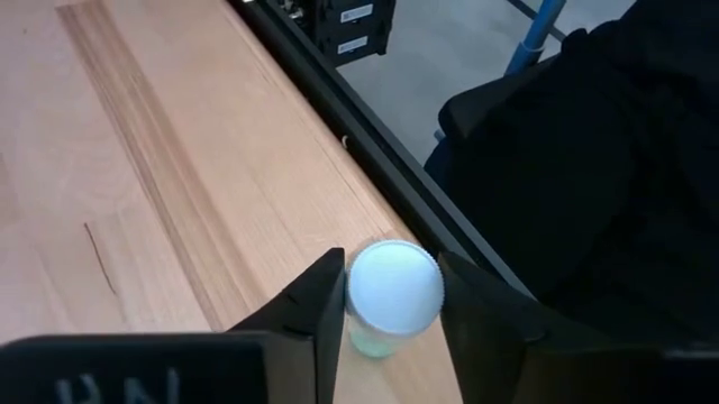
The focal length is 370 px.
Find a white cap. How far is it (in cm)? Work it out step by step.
Pixel: (396, 293)
Opposite edges: (348, 288), (443, 288)
Apparent span = 443 − 348 = 95 px
Real span ≈ 2.5 cm
Distance = focal length × real span / apparent span = 370 × 2.5 / 95 = 9.7 cm
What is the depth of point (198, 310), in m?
0.149
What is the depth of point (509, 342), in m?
0.066
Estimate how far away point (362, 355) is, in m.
0.148
